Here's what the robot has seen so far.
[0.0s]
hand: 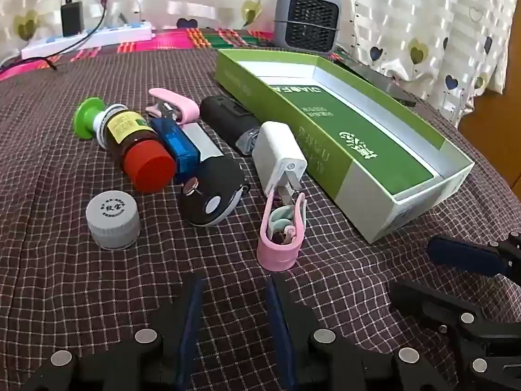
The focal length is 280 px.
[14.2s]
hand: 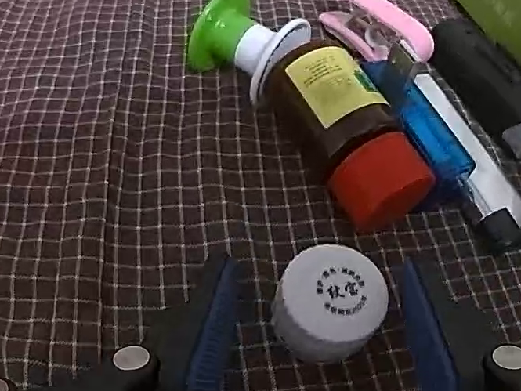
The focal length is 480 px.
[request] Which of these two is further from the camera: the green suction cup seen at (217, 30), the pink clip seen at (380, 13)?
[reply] The pink clip.
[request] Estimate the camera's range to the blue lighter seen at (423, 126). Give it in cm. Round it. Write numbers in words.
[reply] Fifteen centimetres.
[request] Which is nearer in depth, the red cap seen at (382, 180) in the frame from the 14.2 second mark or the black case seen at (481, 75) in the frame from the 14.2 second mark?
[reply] The red cap.
